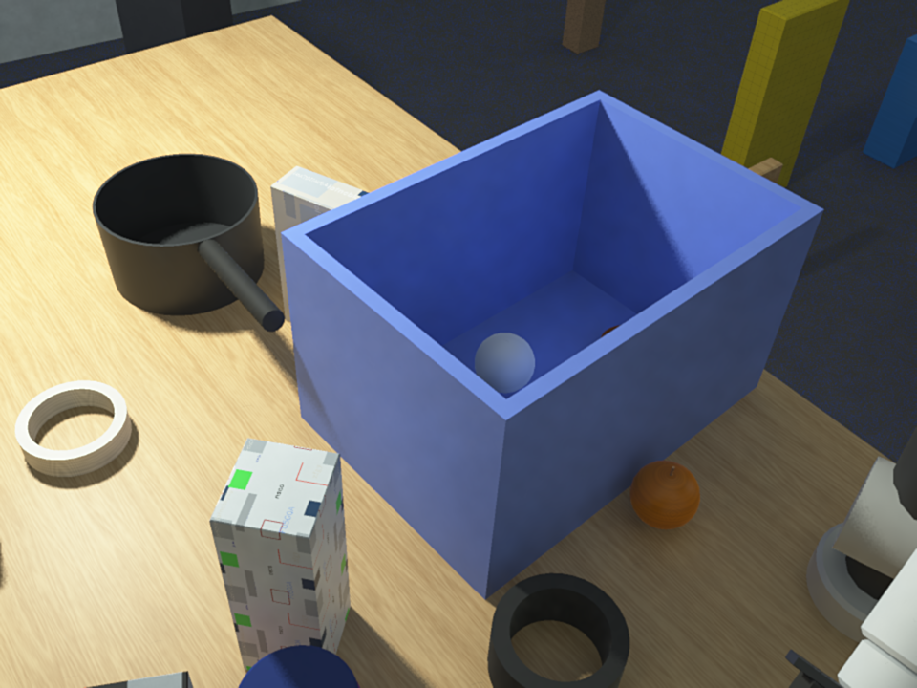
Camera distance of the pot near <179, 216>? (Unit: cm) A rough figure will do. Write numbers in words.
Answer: One hundred ten centimetres
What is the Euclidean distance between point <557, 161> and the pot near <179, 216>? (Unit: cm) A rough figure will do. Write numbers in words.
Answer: Forty-six centimetres
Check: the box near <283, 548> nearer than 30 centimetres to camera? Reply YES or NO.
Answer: NO
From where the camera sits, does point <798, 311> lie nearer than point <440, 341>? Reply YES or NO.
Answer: NO
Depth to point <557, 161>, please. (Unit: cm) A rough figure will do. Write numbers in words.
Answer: Ninety-four centimetres
